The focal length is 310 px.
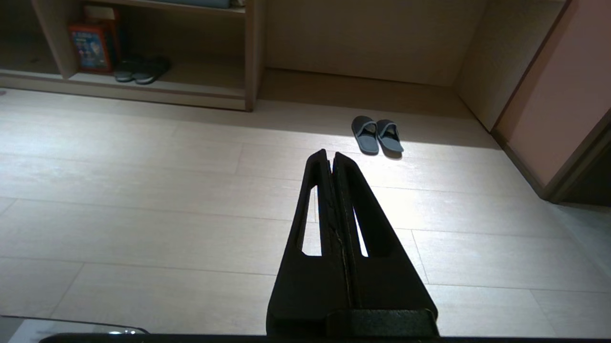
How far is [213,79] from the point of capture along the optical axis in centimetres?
149.4

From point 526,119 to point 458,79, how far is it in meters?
0.625

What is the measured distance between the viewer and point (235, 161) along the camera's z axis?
1156mm

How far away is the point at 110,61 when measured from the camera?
1.402 metres

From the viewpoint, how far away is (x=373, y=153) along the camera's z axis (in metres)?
1.292

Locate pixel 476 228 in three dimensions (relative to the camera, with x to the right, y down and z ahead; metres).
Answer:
(0.573, 0.190, 1.031)

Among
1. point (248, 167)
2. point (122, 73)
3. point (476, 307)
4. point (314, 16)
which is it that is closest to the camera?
point (476, 307)

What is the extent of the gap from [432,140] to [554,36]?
1.939ft

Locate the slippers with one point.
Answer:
[381,135]

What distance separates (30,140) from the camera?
1116 millimetres

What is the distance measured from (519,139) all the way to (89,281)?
1.633 meters

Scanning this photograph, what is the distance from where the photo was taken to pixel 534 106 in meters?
1.257

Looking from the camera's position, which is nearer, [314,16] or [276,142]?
[276,142]

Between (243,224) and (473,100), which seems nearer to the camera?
(243,224)

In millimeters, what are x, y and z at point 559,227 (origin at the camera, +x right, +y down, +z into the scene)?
(893, 197, 1072)

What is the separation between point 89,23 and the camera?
1.354 meters

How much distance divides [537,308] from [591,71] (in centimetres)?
82.1

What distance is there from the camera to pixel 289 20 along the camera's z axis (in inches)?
65.77
